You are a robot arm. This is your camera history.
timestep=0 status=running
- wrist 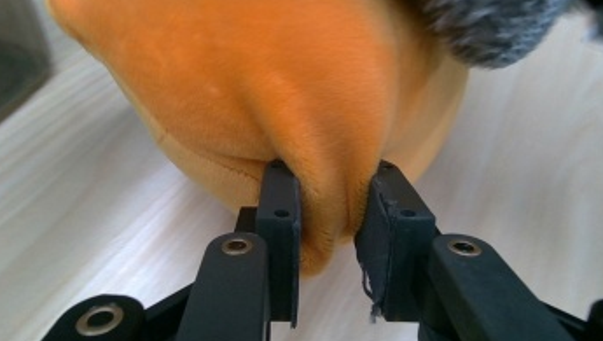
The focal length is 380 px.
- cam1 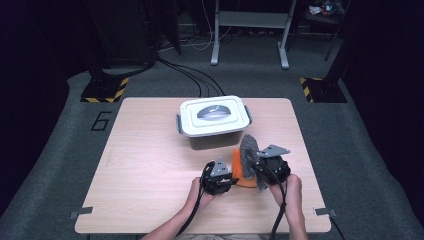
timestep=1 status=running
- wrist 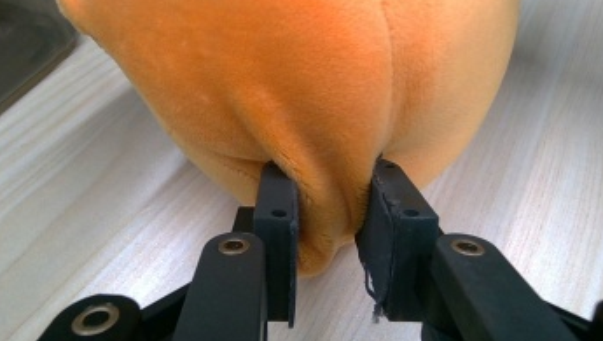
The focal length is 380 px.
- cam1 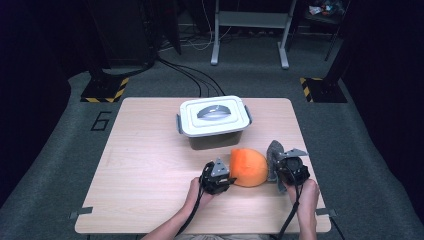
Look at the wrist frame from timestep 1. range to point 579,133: 18.3 cm
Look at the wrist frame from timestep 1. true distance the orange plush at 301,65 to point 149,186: 9.4 cm
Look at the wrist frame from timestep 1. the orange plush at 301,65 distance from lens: 8.8 cm
